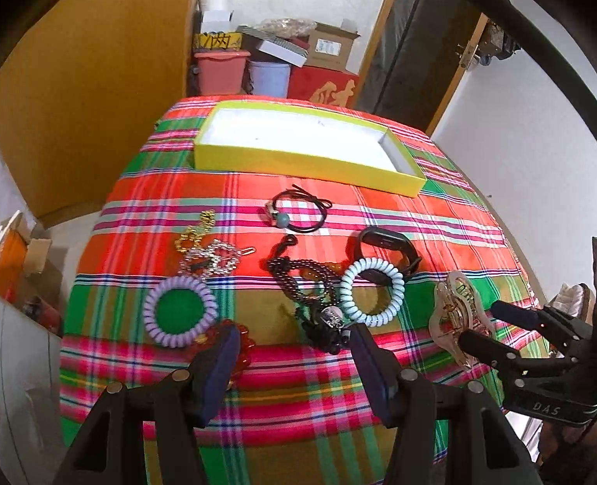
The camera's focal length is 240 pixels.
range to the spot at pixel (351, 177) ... 26.3 cm
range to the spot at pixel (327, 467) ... 9.7 cm
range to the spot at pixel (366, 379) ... 8.4 cm
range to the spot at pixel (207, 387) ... 6.6 cm
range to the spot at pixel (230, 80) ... 78.8 cm
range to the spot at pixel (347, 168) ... 25.3 cm
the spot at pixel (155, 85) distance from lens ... 50.6 cm
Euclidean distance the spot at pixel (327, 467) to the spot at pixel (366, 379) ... 8.3 cm
